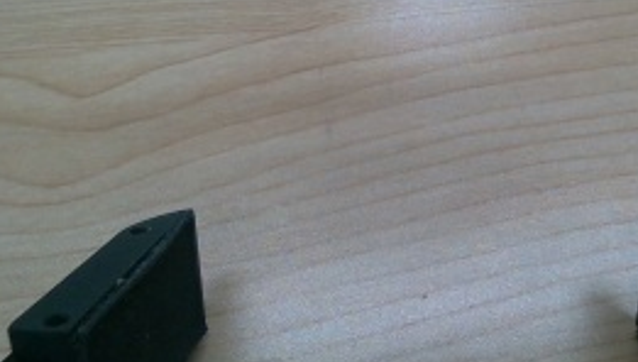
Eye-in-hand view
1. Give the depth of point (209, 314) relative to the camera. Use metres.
0.103 m.
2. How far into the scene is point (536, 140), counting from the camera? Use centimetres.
Estimated at 11.7 cm.
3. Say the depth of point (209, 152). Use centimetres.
12.3 cm.
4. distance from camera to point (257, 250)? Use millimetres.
Somewhere near 109 mm.
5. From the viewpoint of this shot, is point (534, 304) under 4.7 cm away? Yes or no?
No.
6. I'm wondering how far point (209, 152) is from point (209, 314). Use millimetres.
I'd say 37 mm.
